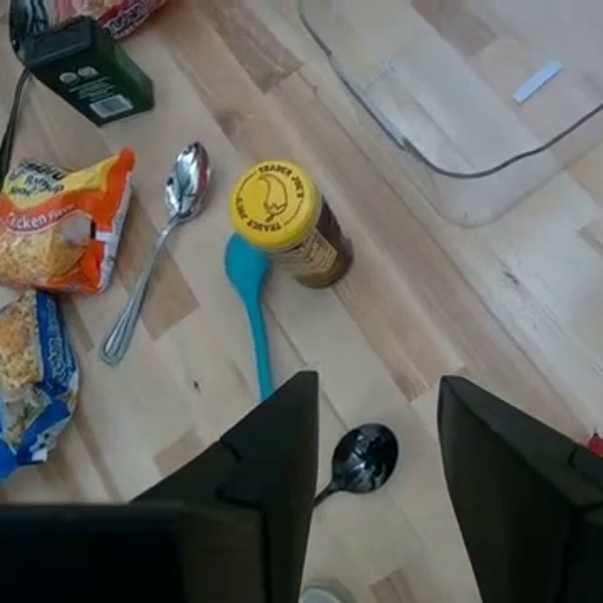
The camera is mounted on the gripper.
I'm curious how wide the jar located at (287, 225) is.
Answer: About 4.2 cm.
Which is farther from the spot the photo was taken from, the teal spoon located at (238, 258) or the jar located at (287, 225)?
Answer: The teal spoon.
